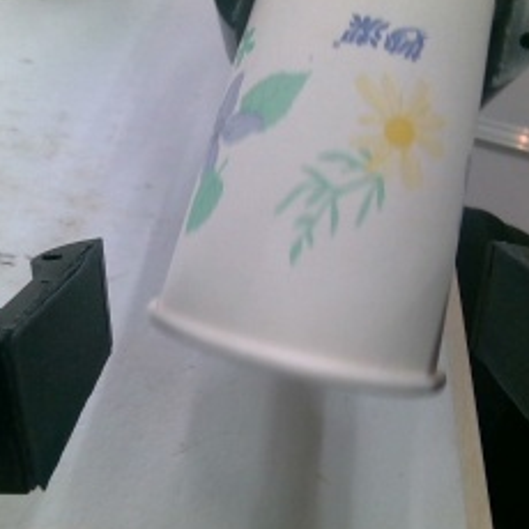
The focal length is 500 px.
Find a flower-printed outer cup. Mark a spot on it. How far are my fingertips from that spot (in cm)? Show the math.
Where the fingertips would meet: pixel (291, 297), depth ≈ 11.4 cm
Flower-printed outer cup: pixel (307, 284), depth ≈ 8.8 cm
Ahead = object depth − fingertip depth = 8.8 − 11.4 = -2.6 cm
Right of the fingertips ≈ 0.1 cm
Down from the fingertips ≈ -0.4 cm
Total distance = √(ahead² + right² + down²) = √((-2.6)² + 0.1² + (-0.4)²) = 2.6 cm
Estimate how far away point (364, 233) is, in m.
0.09
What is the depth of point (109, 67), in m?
0.24
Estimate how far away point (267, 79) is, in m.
0.10
